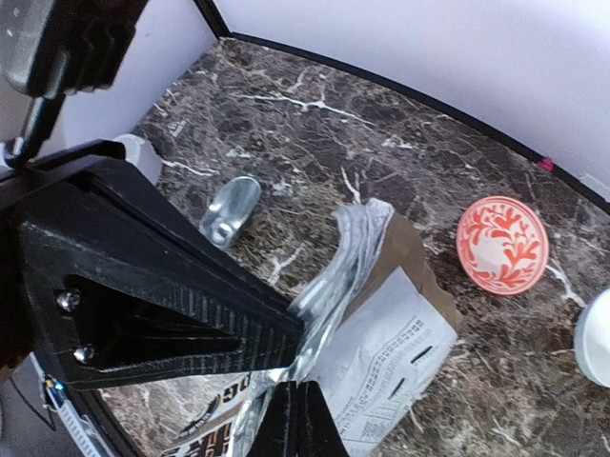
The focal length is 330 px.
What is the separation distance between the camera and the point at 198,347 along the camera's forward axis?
0.086 m

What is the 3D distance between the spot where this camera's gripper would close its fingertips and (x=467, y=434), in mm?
344

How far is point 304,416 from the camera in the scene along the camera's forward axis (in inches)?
2.91

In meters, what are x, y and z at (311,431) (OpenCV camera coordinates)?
(0.003, 0.047, 0.065)

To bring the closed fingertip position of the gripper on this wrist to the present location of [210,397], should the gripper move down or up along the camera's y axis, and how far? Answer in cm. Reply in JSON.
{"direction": "down", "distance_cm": 17.6}

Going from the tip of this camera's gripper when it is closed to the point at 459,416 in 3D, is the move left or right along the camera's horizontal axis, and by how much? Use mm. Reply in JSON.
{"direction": "right", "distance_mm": 192}

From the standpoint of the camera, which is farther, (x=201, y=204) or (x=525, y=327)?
(x=201, y=204)

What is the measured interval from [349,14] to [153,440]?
722 mm

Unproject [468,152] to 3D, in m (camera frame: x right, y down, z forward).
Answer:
(0.247, -0.109, 0.416)

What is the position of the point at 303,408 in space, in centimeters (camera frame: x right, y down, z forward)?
(0.2, 4.8, 7.8)

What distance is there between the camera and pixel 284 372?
0.090 m

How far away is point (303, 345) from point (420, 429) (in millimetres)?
338

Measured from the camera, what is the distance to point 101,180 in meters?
0.083

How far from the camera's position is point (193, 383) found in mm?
405

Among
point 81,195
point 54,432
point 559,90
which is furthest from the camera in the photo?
point 54,432

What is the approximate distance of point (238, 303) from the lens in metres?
0.078

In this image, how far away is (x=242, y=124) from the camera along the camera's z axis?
541mm

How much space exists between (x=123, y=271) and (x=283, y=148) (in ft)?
1.491

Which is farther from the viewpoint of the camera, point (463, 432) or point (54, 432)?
point (54, 432)

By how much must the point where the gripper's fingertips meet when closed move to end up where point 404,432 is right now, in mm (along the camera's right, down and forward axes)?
(127, 188, 226)

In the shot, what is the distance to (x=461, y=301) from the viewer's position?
35.6 centimetres

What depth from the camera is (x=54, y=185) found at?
6.9 cm

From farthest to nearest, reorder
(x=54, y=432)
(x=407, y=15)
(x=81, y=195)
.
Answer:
(x=54, y=432) → (x=407, y=15) → (x=81, y=195)

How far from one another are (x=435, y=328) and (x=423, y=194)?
0.272 metres

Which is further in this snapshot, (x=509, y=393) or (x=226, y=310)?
(x=509, y=393)

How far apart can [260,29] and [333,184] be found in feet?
1.368

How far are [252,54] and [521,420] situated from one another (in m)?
0.768
